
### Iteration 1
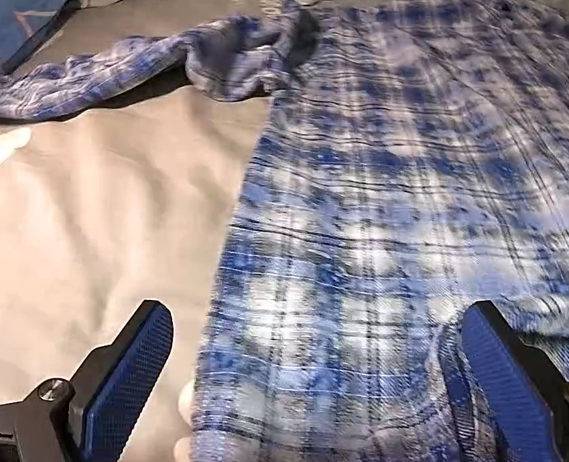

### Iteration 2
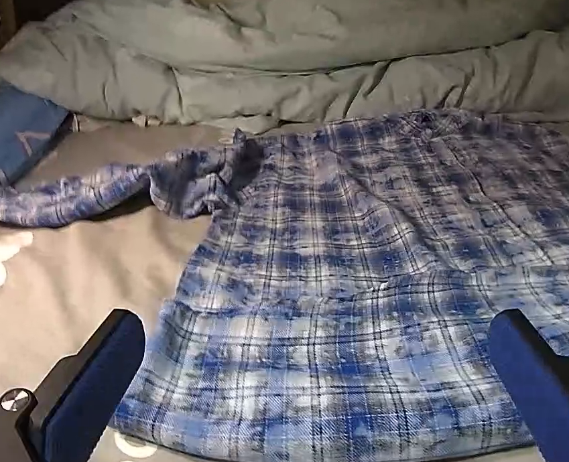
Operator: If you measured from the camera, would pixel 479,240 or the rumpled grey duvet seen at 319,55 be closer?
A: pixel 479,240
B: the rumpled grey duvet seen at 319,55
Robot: A
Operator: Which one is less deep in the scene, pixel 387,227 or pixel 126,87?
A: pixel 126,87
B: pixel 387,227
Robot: B
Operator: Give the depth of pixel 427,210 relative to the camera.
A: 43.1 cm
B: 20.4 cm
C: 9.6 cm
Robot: A
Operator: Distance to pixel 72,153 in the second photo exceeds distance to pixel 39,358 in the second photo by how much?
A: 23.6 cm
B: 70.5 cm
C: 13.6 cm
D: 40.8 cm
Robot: D
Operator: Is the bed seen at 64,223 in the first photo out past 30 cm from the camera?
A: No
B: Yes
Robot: A
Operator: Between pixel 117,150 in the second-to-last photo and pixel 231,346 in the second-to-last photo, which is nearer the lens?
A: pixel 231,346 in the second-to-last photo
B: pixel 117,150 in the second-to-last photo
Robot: A
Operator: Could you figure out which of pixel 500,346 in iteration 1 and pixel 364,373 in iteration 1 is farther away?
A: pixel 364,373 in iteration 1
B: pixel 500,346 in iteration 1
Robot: A
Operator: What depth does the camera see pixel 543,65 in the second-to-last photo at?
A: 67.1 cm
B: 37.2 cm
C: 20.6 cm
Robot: B
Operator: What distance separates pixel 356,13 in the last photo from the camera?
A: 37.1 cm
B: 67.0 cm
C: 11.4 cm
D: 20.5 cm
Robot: B
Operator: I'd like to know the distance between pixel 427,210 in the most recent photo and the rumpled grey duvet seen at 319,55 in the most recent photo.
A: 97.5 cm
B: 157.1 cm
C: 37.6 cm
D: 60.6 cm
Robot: C
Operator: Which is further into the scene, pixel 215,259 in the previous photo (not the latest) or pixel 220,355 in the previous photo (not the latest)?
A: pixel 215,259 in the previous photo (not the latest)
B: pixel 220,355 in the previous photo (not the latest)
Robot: A
